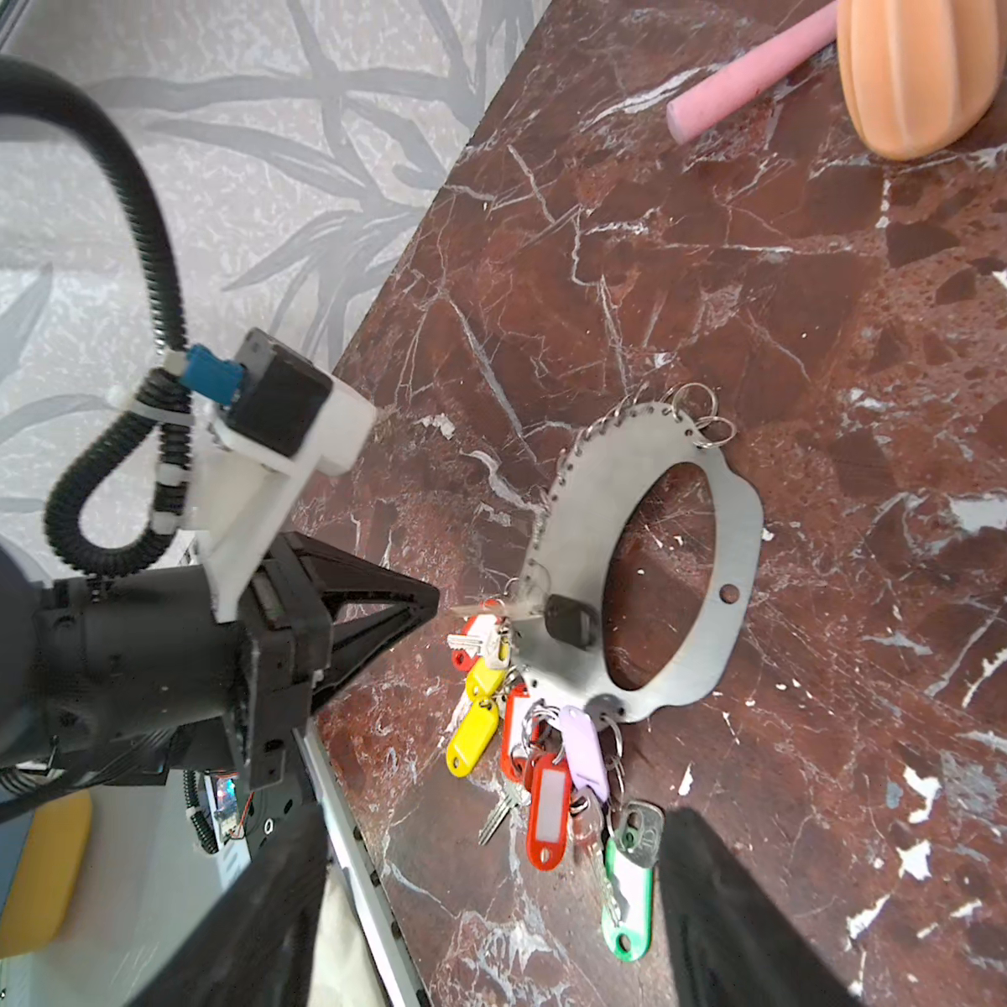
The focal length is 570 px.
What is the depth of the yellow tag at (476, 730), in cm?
34.8
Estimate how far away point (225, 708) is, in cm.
21.5
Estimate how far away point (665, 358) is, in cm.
34.1
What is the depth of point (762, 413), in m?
0.292
